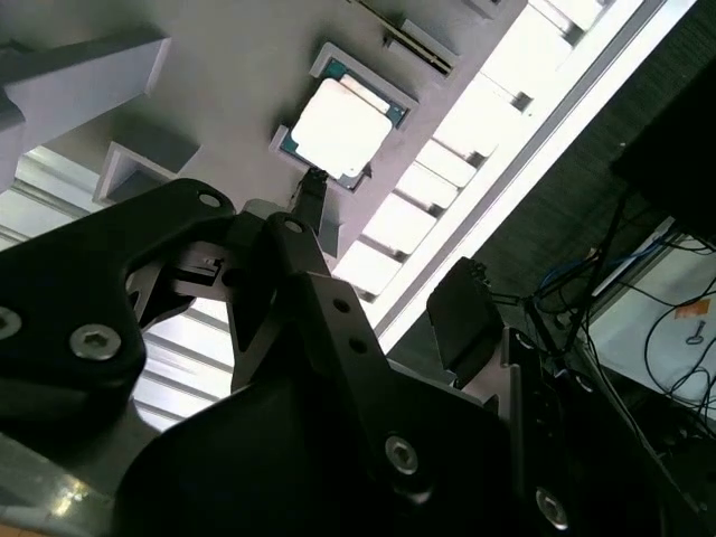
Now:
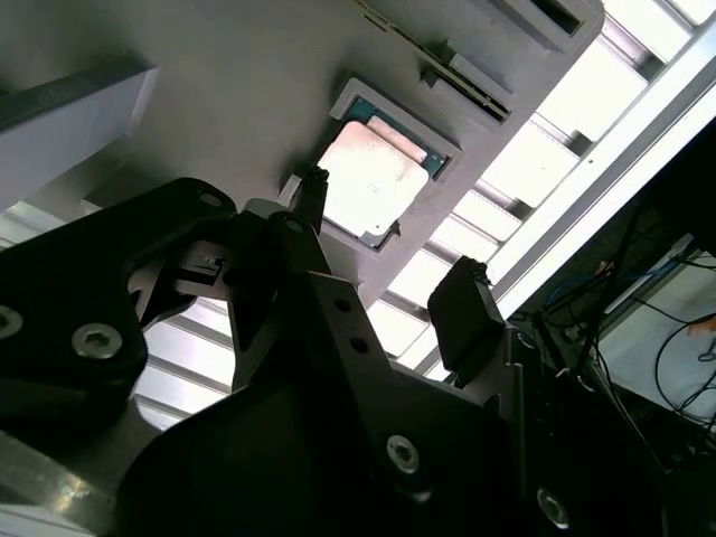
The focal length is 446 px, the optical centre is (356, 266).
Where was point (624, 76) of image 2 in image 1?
[553, 42]
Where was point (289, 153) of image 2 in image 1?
[277, 108]
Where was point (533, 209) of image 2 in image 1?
[485, 158]
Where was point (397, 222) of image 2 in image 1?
[368, 165]
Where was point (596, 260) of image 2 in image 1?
[586, 246]
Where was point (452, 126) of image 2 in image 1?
[409, 82]
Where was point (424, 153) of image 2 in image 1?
[387, 105]
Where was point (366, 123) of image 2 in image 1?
[339, 80]
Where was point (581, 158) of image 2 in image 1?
[522, 112]
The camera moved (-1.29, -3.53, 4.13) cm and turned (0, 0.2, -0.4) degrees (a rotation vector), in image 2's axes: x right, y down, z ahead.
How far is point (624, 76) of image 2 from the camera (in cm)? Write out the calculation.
Match in image 1: (553, 42)
Lens distortion: small
With the camera's turn undone = (553, 42) rotated by (0, -0.2, 0.4) degrees = (553, 44)
Shift in x = 553 - 624 = -71 px
Pixels from centre = 553 - 356 = 197 px
Depth = (focal length * move right - pixels from centre * move ahead) / shift = (446 * (-1.29) - 197 * 4.13) / (-71) = (-575.34 - 813.61) / (-71) = -1388.95 / (-71) = 19.6 cm
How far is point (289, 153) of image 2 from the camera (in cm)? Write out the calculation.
Match in image 1: (277, 108)
Lens distortion: small
With the camera's turn undone = (277, 108) rotated by (0, -0.2, 0.4) degrees = (276, 107)
Shift in y = 107 - 153 = -46 px
Pixels from centre = 107 - 266 = -159 px
Depth = (focal length * move down - pixels from centre * move ahead) / shift = (446 * (-3.53) - (-159) * 4.13) / (-46) = (-1574.38 - (-656.67)) / (-46) = -917.71 / (-46) = 20.0 cm
